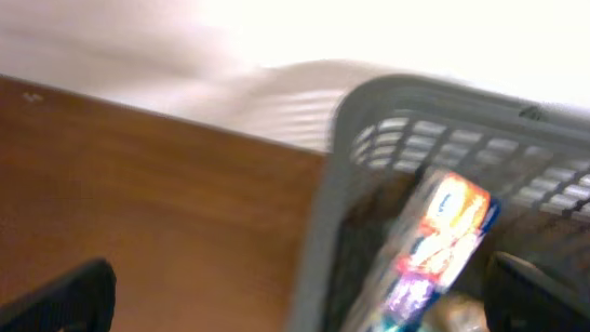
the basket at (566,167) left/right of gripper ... right
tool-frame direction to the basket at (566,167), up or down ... down
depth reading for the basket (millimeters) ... 342
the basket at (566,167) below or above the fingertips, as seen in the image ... above
